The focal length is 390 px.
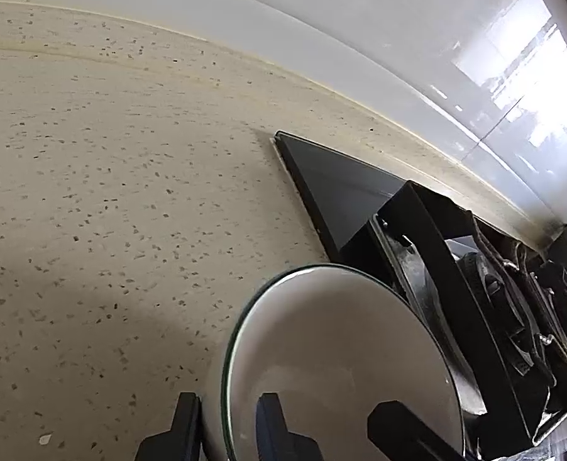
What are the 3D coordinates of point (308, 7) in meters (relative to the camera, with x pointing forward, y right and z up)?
(0.325, 0.031, 0.212)

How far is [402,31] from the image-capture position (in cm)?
36.9

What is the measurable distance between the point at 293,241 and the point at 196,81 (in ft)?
0.61

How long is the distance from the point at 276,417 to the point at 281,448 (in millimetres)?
12

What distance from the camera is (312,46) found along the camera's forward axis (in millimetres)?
359

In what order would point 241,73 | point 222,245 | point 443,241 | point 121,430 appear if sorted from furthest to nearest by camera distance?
point 241,73, point 443,241, point 222,245, point 121,430

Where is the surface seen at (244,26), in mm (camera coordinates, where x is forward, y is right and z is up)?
(321, -29, 189)

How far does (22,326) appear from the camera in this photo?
0.12 meters

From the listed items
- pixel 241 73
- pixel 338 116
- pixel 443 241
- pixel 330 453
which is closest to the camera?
pixel 330 453

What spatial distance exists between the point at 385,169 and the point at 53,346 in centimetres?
39.1

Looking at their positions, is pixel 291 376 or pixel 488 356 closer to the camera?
pixel 291 376

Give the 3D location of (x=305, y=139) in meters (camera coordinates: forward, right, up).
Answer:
(0.358, 0.022, 0.086)

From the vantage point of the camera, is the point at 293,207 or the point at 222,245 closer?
the point at 222,245

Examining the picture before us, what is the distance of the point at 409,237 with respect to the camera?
278 millimetres

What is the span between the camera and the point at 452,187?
576 mm

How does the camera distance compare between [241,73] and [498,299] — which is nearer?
[498,299]

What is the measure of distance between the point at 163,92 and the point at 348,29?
197mm

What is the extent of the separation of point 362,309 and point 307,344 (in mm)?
26

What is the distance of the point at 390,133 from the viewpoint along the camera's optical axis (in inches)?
18.50

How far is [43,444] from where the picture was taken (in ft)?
0.32

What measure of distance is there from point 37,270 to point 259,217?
0.14m

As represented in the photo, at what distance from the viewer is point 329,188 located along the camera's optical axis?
0.31 meters

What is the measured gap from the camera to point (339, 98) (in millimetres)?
413
